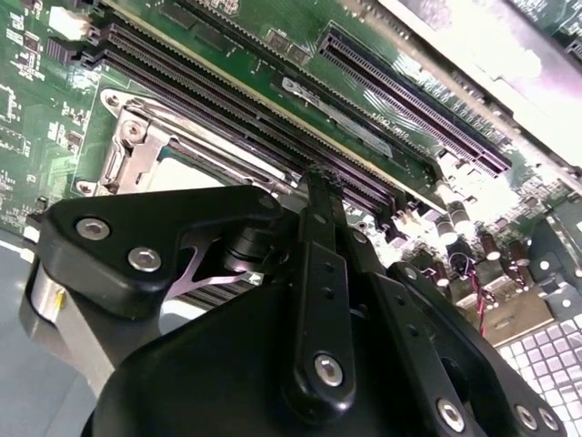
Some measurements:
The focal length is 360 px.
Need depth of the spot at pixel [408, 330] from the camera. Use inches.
Roughly 3.3 in.
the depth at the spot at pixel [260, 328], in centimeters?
I'd say 7.3 cm.
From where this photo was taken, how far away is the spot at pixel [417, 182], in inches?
Depth: 5.2 in.
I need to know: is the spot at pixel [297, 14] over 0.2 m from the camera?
No
